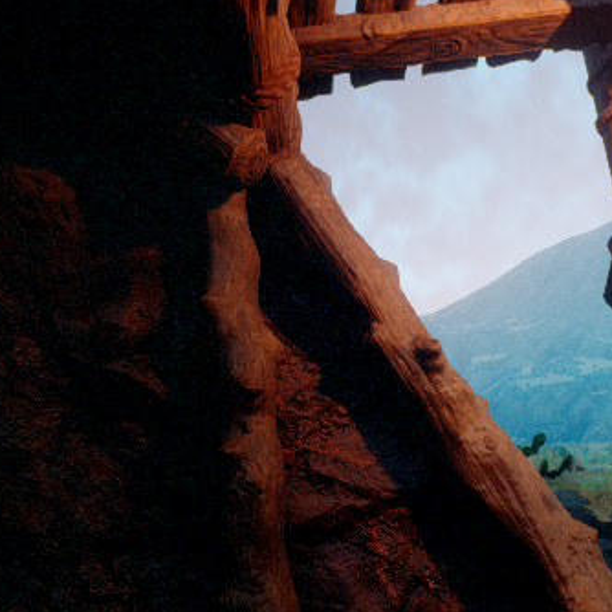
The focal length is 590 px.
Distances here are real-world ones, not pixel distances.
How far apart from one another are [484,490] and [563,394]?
54865mm

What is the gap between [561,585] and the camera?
272 cm

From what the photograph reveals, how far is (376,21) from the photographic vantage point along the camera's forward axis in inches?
137

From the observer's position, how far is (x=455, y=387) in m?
3.07

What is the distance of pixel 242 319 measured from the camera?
328 cm

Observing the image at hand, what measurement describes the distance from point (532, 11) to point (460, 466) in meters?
2.52

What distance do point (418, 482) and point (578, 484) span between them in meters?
3.76

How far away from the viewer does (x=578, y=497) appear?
5664mm

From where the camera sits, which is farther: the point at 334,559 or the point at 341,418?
the point at 341,418

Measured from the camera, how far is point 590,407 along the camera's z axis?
160 feet

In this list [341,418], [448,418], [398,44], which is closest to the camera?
[448,418]

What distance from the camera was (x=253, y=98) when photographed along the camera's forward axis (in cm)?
307

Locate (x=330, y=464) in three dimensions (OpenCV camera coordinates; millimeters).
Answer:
(139, 908, 3210)

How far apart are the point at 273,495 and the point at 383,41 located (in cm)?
257

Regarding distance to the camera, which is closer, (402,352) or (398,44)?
(402,352)

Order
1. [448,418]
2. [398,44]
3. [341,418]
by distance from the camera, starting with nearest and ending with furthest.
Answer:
1. [448,418]
2. [341,418]
3. [398,44]

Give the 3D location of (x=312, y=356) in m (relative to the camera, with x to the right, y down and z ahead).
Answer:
(0.04, 0.32, 3.50)

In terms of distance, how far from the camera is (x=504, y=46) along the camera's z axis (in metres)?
3.66

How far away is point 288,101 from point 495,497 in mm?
2357

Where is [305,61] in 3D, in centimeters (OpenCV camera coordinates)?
(-1, -136, 356)

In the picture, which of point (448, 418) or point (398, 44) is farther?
point (398, 44)

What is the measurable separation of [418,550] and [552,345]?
71.8m

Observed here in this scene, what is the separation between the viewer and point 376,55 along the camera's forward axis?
3.59m
